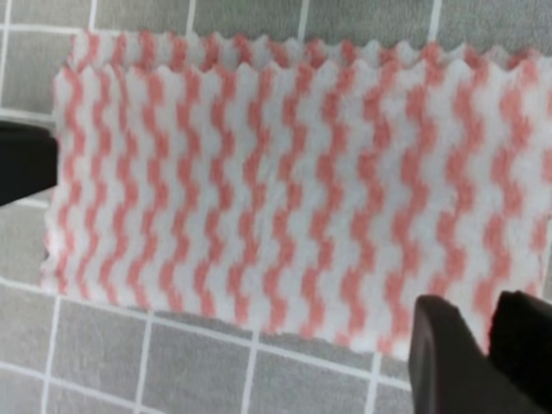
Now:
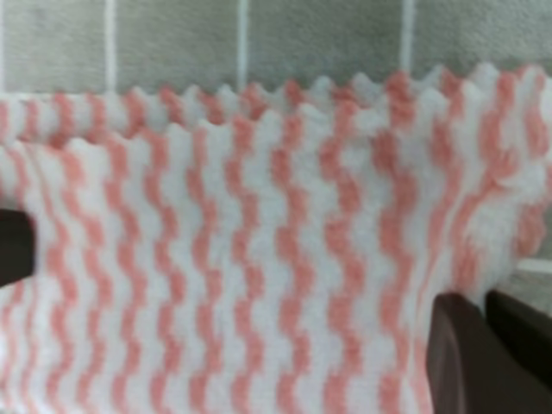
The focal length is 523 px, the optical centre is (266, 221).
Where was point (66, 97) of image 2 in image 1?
[152, 35]
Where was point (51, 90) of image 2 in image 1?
[137, 29]
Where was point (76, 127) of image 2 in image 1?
[157, 59]
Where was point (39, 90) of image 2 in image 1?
[127, 29]
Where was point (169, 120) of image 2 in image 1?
[240, 60]
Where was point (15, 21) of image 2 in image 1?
out of view
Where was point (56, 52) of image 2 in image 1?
out of view
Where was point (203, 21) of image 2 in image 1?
out of view
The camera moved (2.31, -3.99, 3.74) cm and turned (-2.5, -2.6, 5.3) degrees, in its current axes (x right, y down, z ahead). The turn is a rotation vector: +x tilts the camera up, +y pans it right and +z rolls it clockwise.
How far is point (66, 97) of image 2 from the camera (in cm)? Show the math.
In image 1: (152, 35)
Lens distortion: small
Without the rotation = (152, 35) rotated by (2.5, 2.6, -5.3) degrees = (157, 21)
Disparity in x = 157 - 66 = 91 px
Pixels from centre = 157 - 266 = -109 px
Depth = (focal length * move right - pixels from centre * move ahead) / disparity = (523 * 2.31 - (-109) * 3.74) / 91 = (1208.13 - (-407.66)) / 91 = 1615.79 / 91 = 17.8 cm
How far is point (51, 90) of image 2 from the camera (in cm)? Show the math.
In image 1: (137, 29)
Lens distortion: small
Without the rotation = (137, 29) rotated by (2.5, 2.6, -5.3) degrees = (142, 17)
Disparity in x = 142 - 51 = 91 px
Pixels from centre = 142 - 266 = -124 px
Depth = (focal length * move right - pixels from centre * move ahead) / disparity = (523 * 2.31 - (-124) * 3.74) / 91 = (1208.13 - (-463.76)) / 91 = 1671.89 / 91 = 18.4 cm
